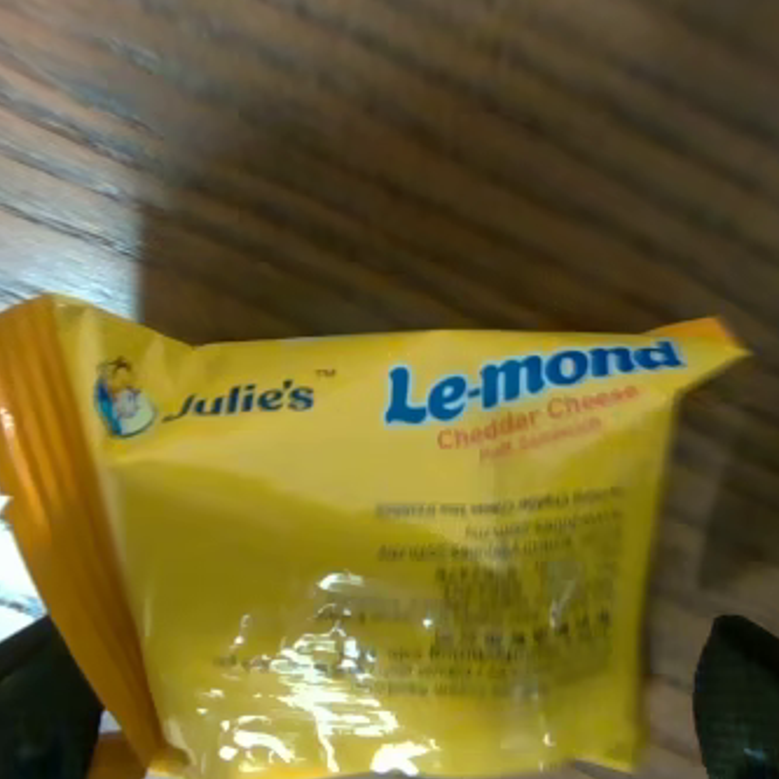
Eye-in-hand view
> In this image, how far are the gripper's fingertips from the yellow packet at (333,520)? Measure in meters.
I estimate 0.028 m.
